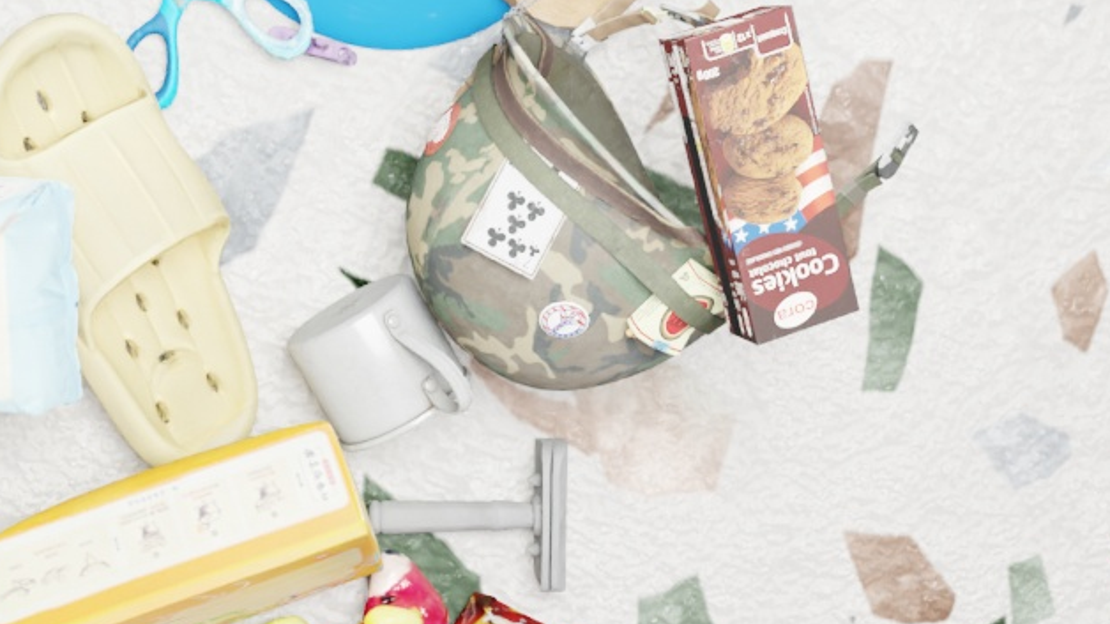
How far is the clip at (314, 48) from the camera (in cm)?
89.1
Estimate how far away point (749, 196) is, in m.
0.711
